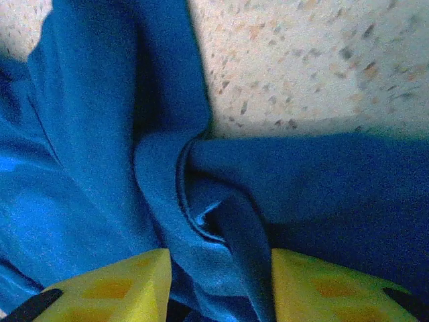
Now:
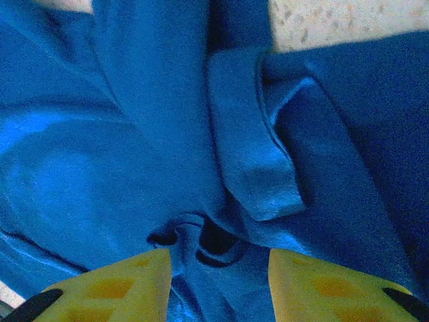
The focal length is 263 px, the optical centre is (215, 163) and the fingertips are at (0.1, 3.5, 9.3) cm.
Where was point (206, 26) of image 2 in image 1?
[131, 114]
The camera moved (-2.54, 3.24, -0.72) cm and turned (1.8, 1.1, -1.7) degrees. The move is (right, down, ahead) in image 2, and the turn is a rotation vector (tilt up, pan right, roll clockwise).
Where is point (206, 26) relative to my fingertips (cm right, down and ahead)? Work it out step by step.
Same point in image 1: (131, 114)
Lens distortion: small
Without the rotation = (131, 114) rotated by (-1.8, -1.1, 1.7) degrees = (127, 120)
Disparity in y = 120 - 26 = 94 px
Pixels from centre = 120 - 163 = -43 px
Depth = (focal length * move down - pixels from centre * move ahead) / disparity = (263 * 3.24 - (-43) * (-0.72)) / 94 = (852.12 - 30.96) / 94 = 821.16 / 94 = 8.7 cm
Right of the camera = (x - centre x) * depth / focal length = (206 - 215) * 8.7 / 263 = -0.3 cm
Down from the camera = (y - centre y) * depth / focal length = (26 - 163) * 8.7 / 263 = -4.5 cm
From the fingertips = (right, down, depth) - fingertips = (-0.3, -4.5, 8.7) - (0.1, 3.5, 9.3) = (-0.4, -8.0, -0.6) cm
Between the fingers? no
